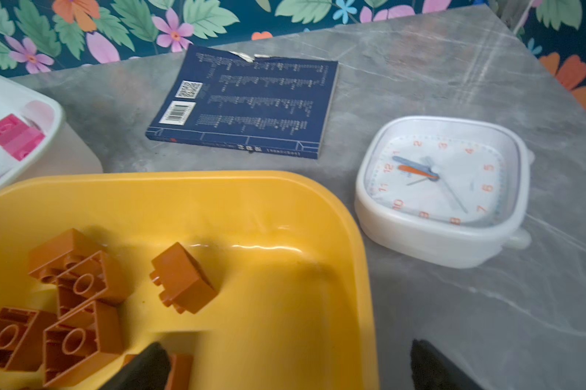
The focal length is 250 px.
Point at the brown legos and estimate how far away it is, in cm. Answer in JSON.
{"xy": [182, 279], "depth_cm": 14.8}
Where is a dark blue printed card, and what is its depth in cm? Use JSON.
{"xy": [248, 102], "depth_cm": 26.9}
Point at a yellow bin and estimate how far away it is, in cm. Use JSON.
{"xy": [262, 213], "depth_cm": 15.9}
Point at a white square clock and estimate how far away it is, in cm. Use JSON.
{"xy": [443, 182], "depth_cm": 15.1}
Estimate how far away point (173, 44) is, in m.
0.374
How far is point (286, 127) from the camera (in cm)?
24.5
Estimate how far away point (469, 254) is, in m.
0.139
